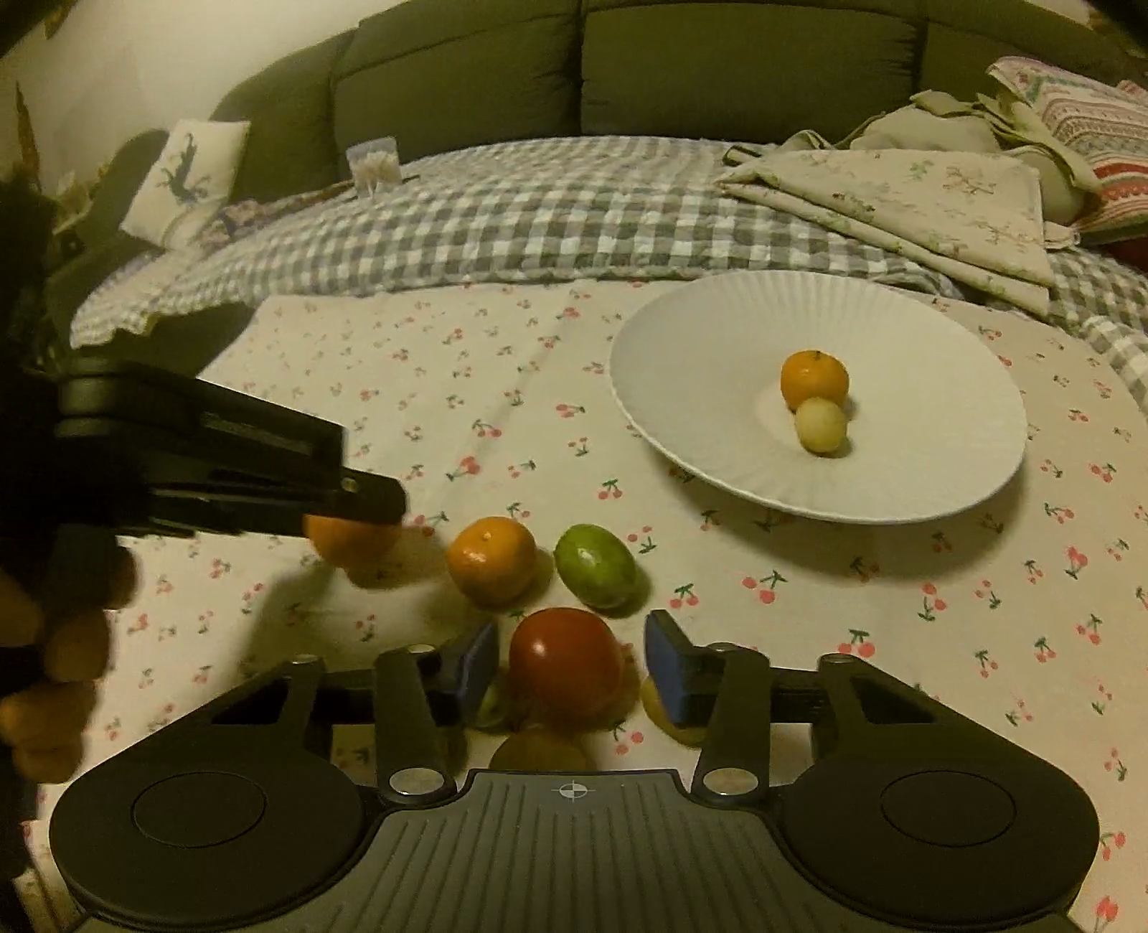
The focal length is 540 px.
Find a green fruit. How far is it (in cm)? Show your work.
Position in the image: (595, 566)
Edges: (563, 533), (636, 606)
Size in pixels = √((636 − 563)² + (606 − 533)²) = 103 px
True size ≈ 4.0 cm
Distance from the camera = focal length × true size / size in pixels = 540 × 4.0 / 103 = 21.0 cm
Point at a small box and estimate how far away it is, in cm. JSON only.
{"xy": [374, 166], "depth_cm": 59.4}
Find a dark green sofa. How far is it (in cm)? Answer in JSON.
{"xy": [717, 64], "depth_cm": 62.4}
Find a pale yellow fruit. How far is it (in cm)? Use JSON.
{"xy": [822, 424], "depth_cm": 22.7}
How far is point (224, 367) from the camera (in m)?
0.441
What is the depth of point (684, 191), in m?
0.411
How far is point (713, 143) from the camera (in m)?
0.671
